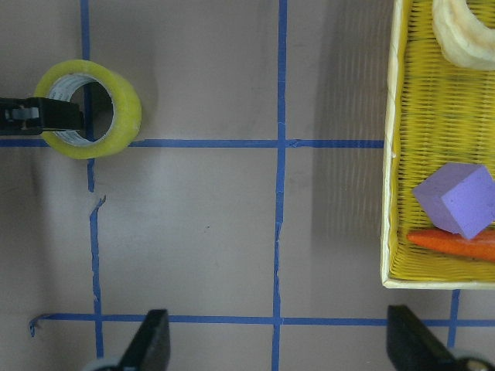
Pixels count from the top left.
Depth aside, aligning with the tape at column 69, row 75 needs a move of 22 cm left and 16 cm up.
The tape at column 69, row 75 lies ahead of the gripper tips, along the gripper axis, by 26 cm.
